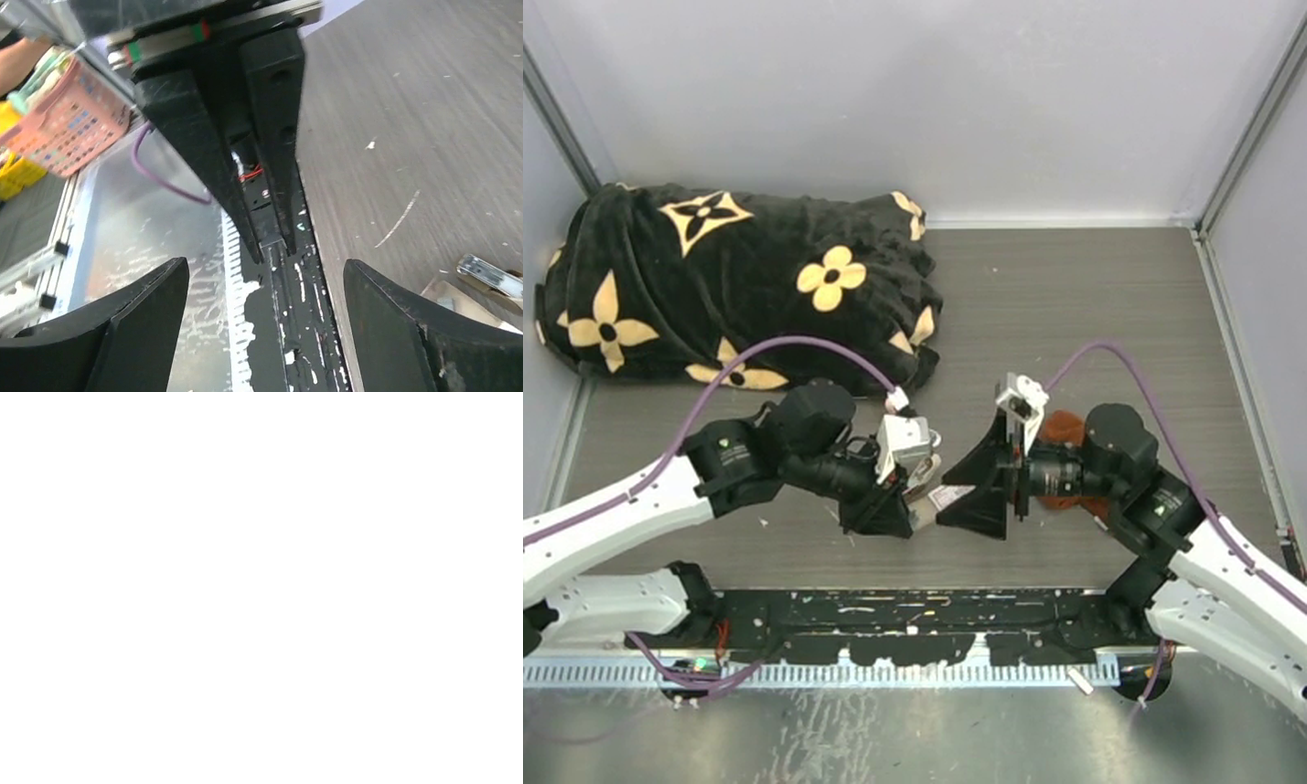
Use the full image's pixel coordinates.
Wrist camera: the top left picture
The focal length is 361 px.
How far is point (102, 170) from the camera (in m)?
0.82
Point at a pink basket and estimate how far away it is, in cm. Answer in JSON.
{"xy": [60, 118], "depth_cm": 75.7}
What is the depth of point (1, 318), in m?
0.66
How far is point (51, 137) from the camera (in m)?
0.79
